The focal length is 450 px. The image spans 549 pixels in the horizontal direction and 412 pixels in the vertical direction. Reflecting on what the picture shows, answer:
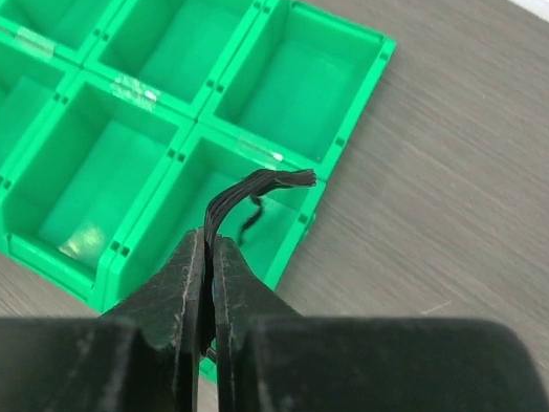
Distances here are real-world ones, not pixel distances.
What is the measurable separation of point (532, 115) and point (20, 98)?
0.531 meters

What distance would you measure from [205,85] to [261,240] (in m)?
0.151

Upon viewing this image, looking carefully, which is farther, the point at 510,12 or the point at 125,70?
the point at 510,12

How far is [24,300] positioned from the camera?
413 millimetres

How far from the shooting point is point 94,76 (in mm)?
386

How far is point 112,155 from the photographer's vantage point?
448 millimetres

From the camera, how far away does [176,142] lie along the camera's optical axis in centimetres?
37.3

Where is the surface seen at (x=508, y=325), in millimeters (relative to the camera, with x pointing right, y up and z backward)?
(202, -104, -425)

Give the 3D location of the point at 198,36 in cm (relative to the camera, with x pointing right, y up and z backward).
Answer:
(-8.4, 18.6, -48.4)

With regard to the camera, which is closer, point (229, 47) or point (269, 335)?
point (269, 335)

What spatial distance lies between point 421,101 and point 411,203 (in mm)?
109

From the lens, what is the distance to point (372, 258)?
435 mm

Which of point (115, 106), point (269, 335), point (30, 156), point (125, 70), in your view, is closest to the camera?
point (269, 335)

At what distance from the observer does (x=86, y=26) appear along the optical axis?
48.6cm

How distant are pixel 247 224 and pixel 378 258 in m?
0.125

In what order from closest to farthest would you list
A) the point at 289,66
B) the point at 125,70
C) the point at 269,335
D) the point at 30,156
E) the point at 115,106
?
the point at 269,335, the point at 30,156, the point at 115,106, the point at 125,70, the point at 289,66

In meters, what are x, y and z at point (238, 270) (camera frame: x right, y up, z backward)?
(-0.009, -0.015, -0.109)

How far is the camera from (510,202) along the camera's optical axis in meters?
0.453

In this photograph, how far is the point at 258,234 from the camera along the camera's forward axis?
1.418 feet

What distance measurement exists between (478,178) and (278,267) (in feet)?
0.756

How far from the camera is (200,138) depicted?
37.5 cm

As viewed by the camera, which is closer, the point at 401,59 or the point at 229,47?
the point at 229,47

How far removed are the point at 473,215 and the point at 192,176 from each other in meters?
0.264
